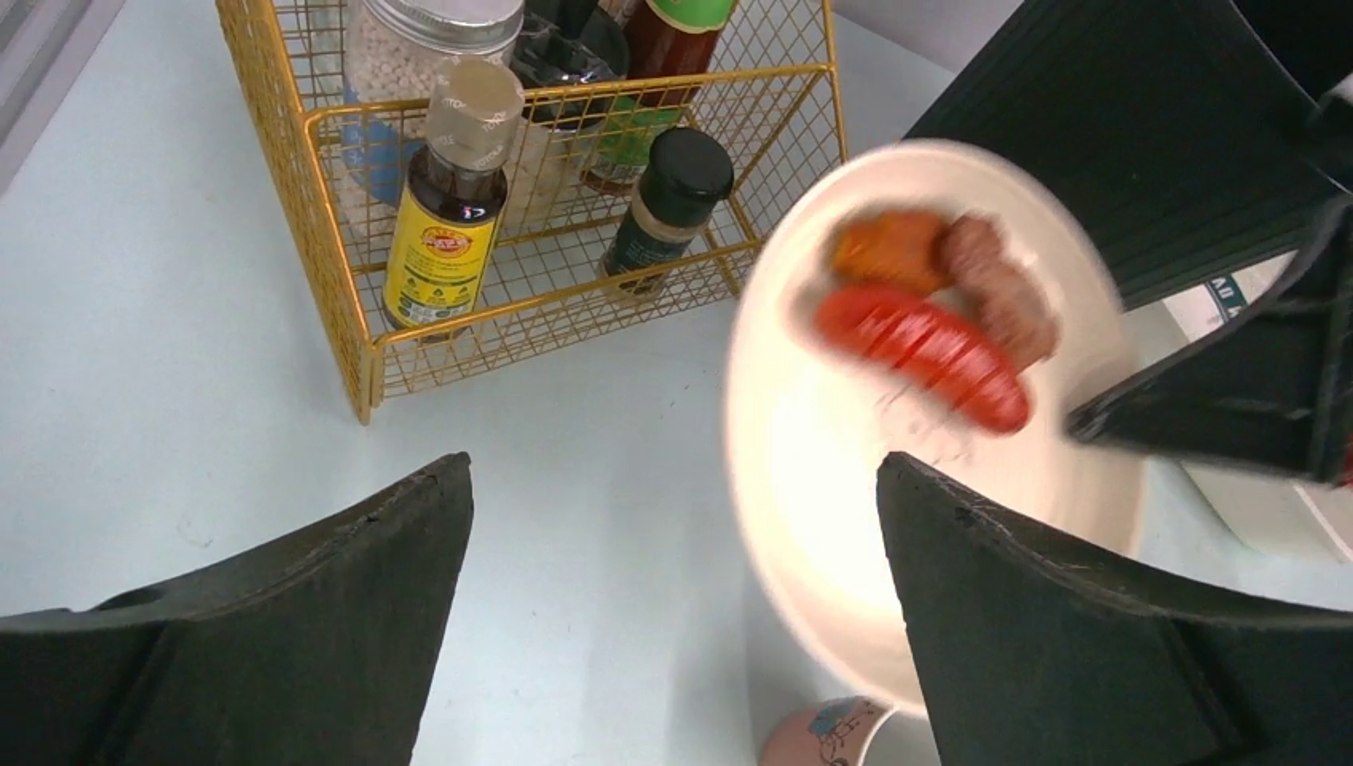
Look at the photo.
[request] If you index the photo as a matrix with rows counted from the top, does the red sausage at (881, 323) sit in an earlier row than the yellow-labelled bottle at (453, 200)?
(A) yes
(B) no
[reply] (B) no
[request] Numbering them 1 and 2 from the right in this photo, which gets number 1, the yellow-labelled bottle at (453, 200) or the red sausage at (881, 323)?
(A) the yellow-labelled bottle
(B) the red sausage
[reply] (B) the red sausage
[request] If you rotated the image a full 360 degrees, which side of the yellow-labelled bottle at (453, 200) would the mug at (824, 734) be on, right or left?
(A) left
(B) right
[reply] (B) right
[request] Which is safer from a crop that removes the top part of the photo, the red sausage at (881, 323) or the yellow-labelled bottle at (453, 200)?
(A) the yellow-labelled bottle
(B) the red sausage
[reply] (B) the red sausage
